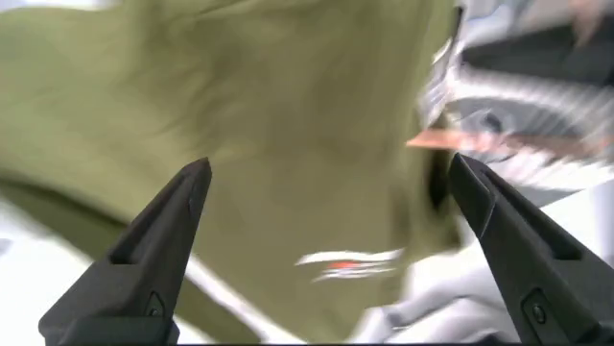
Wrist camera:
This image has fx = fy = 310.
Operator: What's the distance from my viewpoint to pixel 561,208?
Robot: 112.1 cm.
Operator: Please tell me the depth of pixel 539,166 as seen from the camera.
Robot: 80.5 cm.
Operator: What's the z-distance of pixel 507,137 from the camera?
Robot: 75.2 cm.
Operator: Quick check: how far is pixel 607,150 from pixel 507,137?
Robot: 35.5 cm.
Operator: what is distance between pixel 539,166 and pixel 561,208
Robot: 47.3 cm.
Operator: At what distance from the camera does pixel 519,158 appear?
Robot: 80.2 cm.
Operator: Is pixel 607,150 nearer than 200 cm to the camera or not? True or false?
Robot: True.
